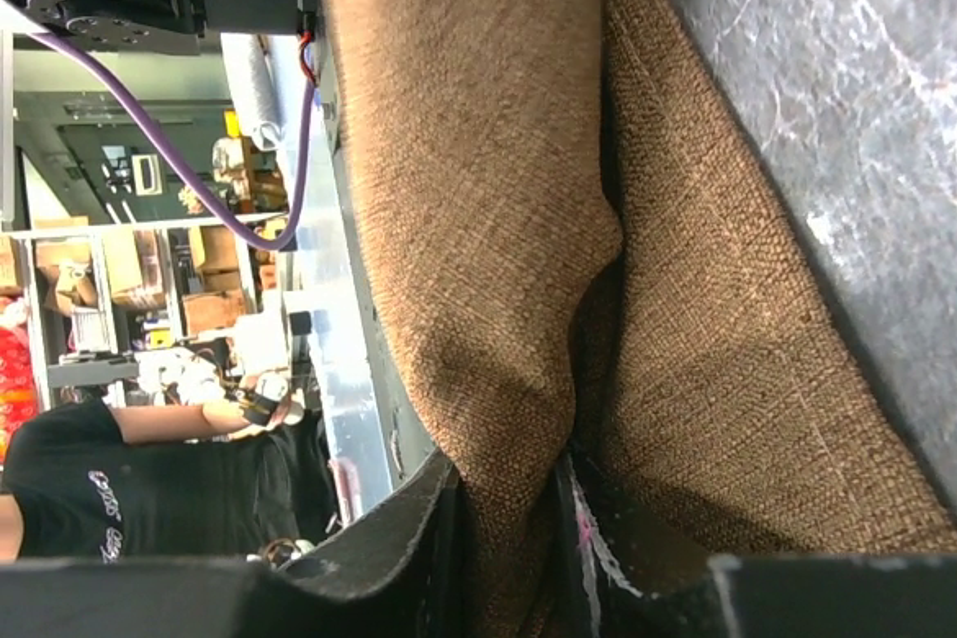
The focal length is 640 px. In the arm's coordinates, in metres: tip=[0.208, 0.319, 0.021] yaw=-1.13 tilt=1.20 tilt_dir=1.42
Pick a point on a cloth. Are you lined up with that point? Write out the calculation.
Cloth: at (627, 300)
Spot straight below the gripper: (542, 441)
Offset right in the image ≈ 0.031 m
Offset up in the image ≈ 0.041 m
Image right, in the arm's axes = (cos(yaw), sin(yaw)) = (cos(-1.13), sin(-1.13)) = (0.427, -0.904)
Image up, in the arm's axes = (-sin(yaw), cos(yaw)) = (0.904, 0.427)
Move = offset right · image right + offset up · image up = 0.031 · (0.427, -0.904) + 0.041 · (0.904, 0.427) = (0.050, -0.011) m
New position = tip + move = (0.208, 0.319) + (0.050, -0.011) = (0.258, 0.308) m
Distance to move = √(0.050² + (-0.011)²) = 0.051 m
Lined up (within 0.02 m)? 0.051 ≥ 0.02, so no
